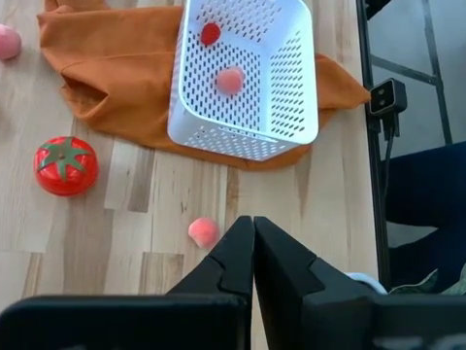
Which side of the gripper, from the camera's view, would an incorrect description put the tomato seen at column 66, row 168 on, right or left?
Answer: right
With the camera turning leftward, would whatever is at the centre of the current view leave the shot later or earlier than the tomato seen at column 66, row 168?
Answer: earlier
